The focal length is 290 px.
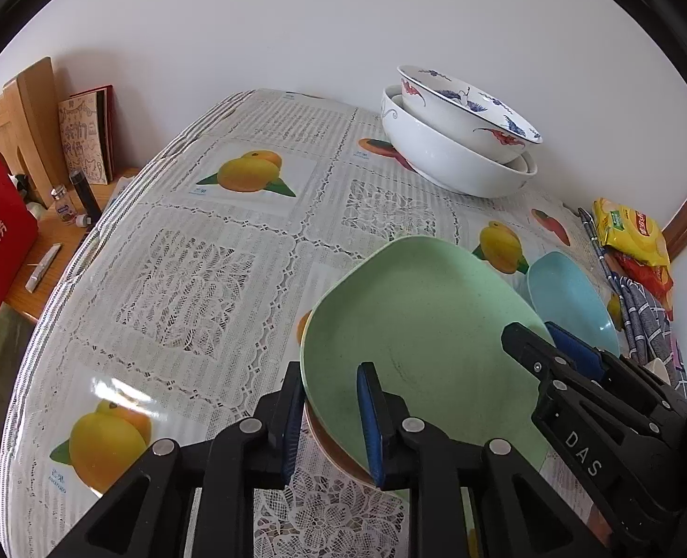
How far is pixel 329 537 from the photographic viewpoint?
0.103 meters

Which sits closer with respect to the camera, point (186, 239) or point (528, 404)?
point (528, 404)

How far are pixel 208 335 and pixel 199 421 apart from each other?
0.050 meters

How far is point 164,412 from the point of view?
0.120 metres

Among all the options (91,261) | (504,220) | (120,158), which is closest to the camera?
(91,261)

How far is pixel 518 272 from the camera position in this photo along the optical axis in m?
0.245

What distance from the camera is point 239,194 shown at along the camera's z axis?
219mm

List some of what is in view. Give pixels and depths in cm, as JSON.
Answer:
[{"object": "table", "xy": [194, 263], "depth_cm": 17.5}, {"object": "pink plate", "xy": [331, 446], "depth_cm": 10.7}]

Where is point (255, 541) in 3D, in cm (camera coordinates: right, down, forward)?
(-4.2, 13.0, 9.4)

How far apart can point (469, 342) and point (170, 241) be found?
0.212 m

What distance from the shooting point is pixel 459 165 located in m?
0.236

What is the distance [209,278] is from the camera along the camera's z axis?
17.1cm

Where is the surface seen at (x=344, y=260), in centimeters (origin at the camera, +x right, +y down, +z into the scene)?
(0.1, -1.3, 20.2)

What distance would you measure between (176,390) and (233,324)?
0.052 meters

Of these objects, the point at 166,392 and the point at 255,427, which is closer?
the point at 255,427

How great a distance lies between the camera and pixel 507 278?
237 millimetres

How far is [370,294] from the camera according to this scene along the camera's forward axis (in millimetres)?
162

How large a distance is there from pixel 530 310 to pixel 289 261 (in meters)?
0.163
